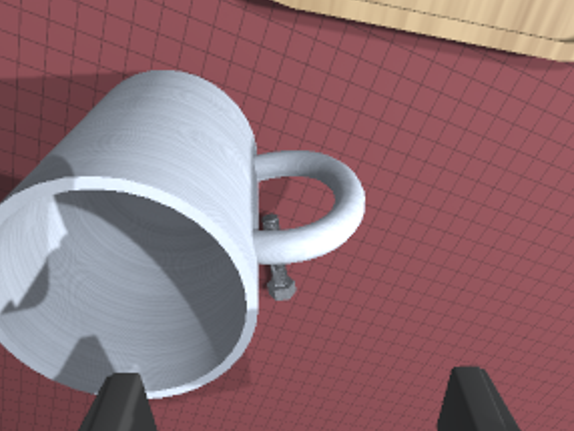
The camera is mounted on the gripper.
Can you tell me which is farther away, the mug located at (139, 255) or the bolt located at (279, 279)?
the bolt

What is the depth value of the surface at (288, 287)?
241 mm

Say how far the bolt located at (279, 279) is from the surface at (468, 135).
110 mm

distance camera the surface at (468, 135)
222 mm

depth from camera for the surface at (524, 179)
233 mm

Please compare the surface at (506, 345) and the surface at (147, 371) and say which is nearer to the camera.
the surface at (147, 371)

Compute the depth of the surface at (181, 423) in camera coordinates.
300 mm

